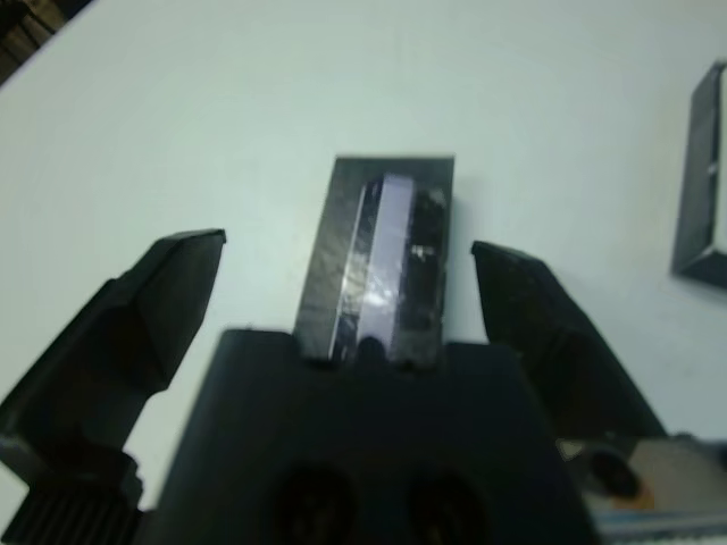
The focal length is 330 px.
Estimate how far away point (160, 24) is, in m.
0.313
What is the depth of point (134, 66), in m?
0.290
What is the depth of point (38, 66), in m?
0.340
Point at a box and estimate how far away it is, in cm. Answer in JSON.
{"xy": [375, 283], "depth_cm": 12.7}
